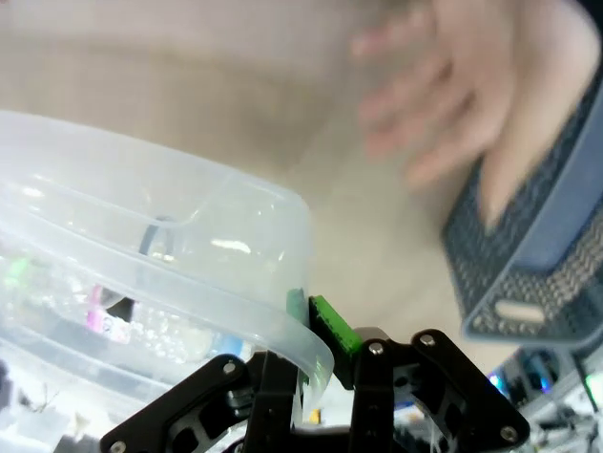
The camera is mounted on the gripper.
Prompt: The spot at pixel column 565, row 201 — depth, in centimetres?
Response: 32.9 centimetres

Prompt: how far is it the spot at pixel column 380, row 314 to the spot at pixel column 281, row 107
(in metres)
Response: 0.297 metres

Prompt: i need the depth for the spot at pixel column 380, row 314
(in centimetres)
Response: 44.6 centimetres

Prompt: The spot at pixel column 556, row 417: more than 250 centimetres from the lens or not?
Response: no

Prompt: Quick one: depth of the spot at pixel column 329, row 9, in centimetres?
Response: 23.8 centimetres

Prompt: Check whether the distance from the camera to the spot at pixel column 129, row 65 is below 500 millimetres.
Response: yes

